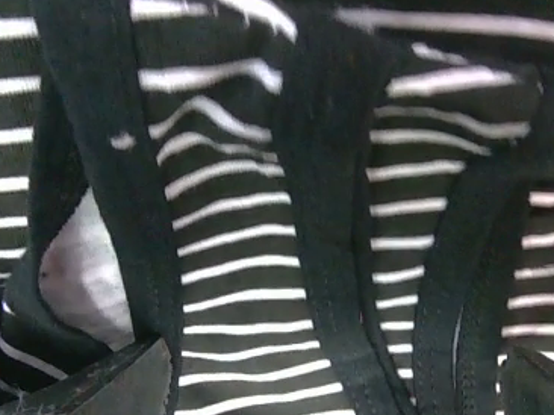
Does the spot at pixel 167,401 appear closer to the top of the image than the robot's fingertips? no
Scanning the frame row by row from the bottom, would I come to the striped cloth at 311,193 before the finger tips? no
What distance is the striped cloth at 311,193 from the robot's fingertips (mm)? approximately 54mm
